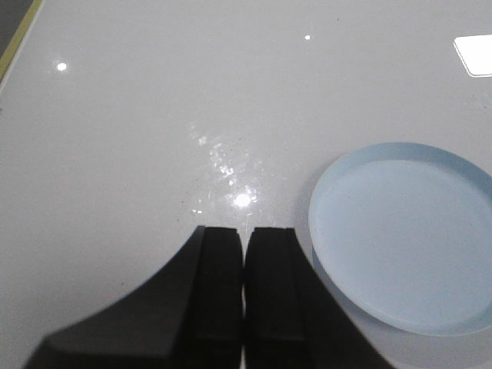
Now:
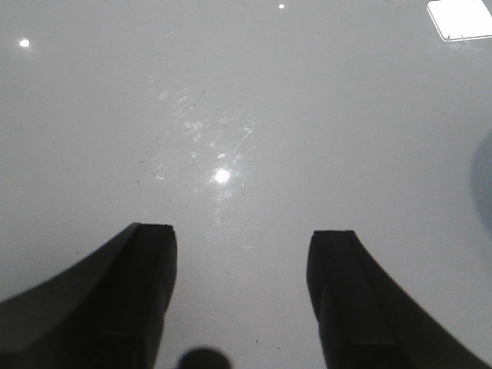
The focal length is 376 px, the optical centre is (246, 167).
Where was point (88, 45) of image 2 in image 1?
[137, 92]
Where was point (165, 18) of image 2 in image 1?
[206, 68]
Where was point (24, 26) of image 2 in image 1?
[81, 71]
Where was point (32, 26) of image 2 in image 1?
[88, 72]
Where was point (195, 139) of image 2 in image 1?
[230, 182]
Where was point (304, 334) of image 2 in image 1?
out of view
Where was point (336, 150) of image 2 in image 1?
[360, 199]
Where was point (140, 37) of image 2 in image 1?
[183, 85]
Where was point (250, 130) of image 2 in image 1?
[280, 176]
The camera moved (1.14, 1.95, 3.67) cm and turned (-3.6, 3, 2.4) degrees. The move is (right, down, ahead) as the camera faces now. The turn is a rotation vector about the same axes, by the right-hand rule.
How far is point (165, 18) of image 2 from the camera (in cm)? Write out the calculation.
In image 1: (206, 68)
Lens distortion: small
With the camera's turn undone = (206, 68) rotated by (3.6, -3, -2.4) degrees = (180, 44)
Shift in y = 44 - 18 = 26 px
Pixels from centre = 44 - 167 = -123 px
Depth = (focal length * move down - pixels from centre * move ahead) / shift = (376 * 1.95 - (-123) * 3.67) / 26 = (733.2 - (-451.41)) / 26 = 1184.61 / 26 = 45.6 cm
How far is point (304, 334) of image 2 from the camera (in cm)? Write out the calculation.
In image 1: out of view, so can't triangulate
Estimated depth ~ 26.9 cm
